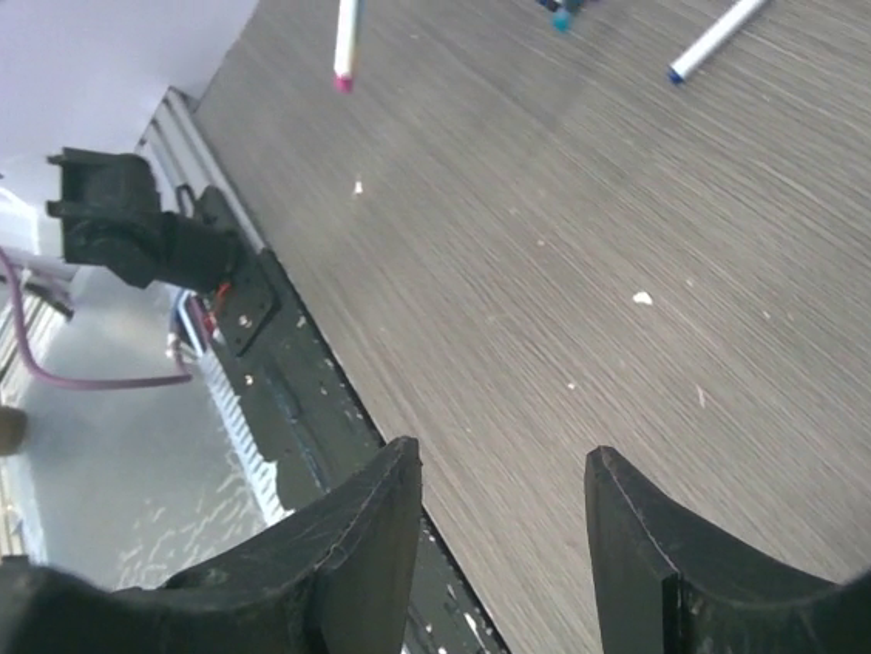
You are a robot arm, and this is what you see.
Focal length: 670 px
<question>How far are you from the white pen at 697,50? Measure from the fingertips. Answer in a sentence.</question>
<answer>Measured at the fingertips, my distance to the white pen at 697,50 is 309 mm.</answer>
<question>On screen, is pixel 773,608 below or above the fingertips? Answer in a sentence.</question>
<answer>In the picture, pixel 773,608 is below the fingertips.</answer>
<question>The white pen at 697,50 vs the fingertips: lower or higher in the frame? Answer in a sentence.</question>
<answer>In the frame, the white pen at 697,50 appears higher than the fingertips.</answer>
